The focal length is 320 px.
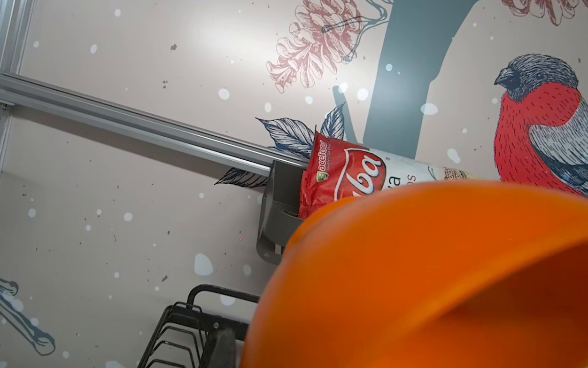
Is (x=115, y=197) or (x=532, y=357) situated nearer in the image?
(x=532, y=357)

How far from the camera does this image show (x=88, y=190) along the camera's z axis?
1.459 feet

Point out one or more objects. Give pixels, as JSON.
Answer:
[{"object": "orange bowl", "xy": [429, 304]}]

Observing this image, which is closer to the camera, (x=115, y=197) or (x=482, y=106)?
(x=115, y=197)

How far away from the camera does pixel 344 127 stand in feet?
1.649

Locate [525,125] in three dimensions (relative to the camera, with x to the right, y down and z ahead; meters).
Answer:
(0.344, -0.086, 0.540)

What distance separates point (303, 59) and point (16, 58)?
42.4 centimetres

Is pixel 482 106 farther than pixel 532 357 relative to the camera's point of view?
Yes

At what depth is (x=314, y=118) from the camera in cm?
49.4

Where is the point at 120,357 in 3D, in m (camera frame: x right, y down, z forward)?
(-0.271, 0.252, 0.471)

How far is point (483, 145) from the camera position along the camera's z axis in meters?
0.535

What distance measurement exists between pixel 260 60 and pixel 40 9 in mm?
334

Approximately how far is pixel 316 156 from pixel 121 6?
0.355 metres

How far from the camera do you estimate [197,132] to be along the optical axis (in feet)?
1.402

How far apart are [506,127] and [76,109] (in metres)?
0.635

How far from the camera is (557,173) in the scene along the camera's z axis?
0.550m

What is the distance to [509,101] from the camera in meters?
0.535

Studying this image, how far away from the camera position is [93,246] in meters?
0.453
